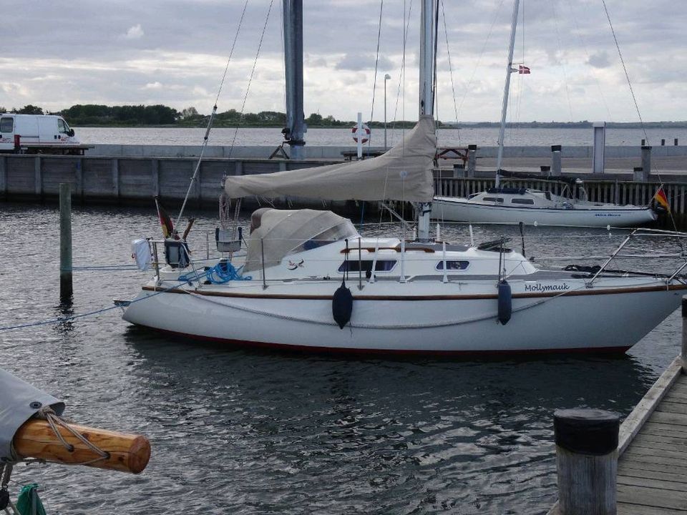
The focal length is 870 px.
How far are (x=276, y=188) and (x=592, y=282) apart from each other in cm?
606

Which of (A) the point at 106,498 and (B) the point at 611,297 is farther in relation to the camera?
(B) the point at 611,297

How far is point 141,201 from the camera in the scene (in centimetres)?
4341

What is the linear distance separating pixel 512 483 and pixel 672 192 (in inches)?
1008

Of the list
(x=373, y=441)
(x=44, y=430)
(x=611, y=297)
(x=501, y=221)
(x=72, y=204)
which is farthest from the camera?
(x=72, y=204)

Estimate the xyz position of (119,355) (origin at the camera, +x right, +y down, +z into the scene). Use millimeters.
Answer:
(-4271, 1866, 16578)

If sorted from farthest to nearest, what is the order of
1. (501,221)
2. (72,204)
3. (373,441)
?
1. (72,204)
2. (501,221)
3. (373,441)

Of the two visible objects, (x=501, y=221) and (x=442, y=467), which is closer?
(x=442, y=467)

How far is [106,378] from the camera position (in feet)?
49.6

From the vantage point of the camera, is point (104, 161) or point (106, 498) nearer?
point (106, 498)

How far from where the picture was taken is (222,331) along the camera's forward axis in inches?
647

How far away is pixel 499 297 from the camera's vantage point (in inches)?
594

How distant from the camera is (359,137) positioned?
25969 millimetres

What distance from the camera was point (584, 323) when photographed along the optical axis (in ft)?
50.9

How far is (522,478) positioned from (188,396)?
5.85m

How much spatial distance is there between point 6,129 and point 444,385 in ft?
143

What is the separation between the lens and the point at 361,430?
12703mm

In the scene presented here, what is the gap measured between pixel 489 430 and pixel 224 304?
595 centimetres

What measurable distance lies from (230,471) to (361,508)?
78.2 inches

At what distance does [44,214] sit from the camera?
40188 millimetres

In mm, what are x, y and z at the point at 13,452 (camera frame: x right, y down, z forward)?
(-1757, 1037, 4617)

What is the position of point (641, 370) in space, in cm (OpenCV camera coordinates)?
(530, 202, 1544)

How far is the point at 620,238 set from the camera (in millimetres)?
29938
